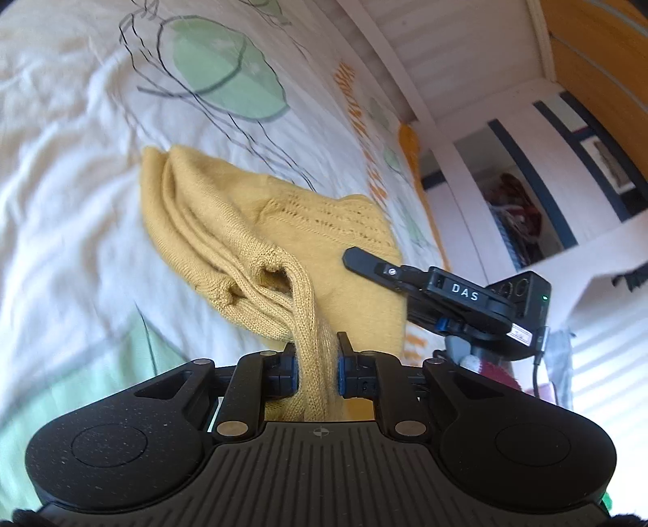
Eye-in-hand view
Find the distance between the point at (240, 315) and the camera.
About 16.5 centimetres.
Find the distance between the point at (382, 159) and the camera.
About 85.9 centimetres.
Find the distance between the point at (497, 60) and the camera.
About 96.5 centimetres.
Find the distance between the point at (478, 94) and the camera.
About 114.7 centimetres.
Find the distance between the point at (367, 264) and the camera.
About 22.5 centimetres.
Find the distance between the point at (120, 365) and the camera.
About 12.4 centimetres.
